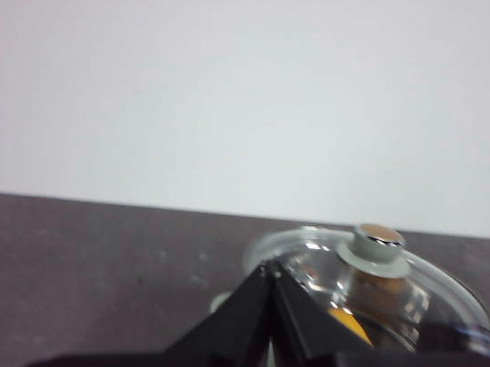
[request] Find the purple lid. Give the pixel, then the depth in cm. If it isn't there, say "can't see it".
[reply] can't see it
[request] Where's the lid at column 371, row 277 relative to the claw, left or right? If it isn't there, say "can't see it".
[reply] Hmm, right.
